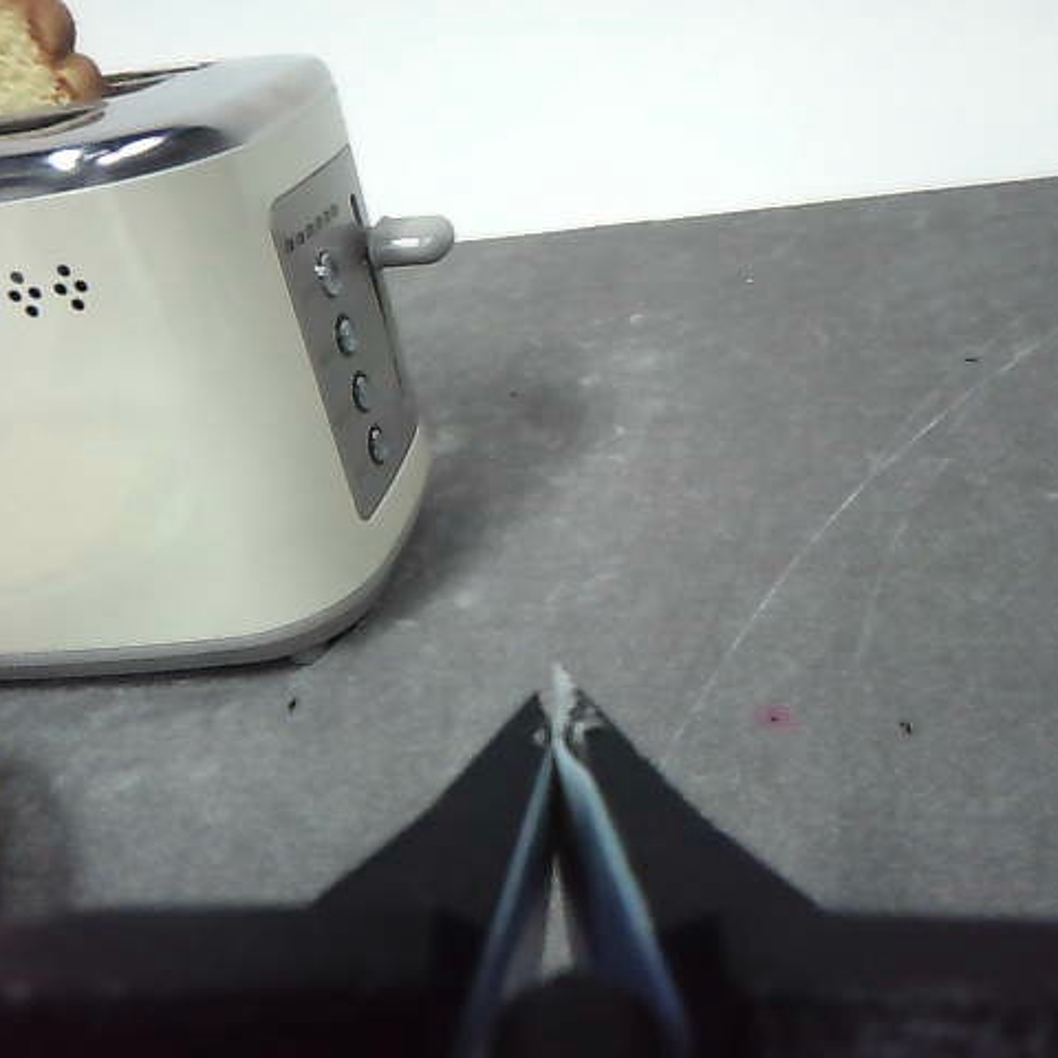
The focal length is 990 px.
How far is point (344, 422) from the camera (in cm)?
33.6
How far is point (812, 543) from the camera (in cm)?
37.4
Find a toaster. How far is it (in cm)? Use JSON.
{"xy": [133, 441], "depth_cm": 29.5}
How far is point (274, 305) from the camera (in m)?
0.297
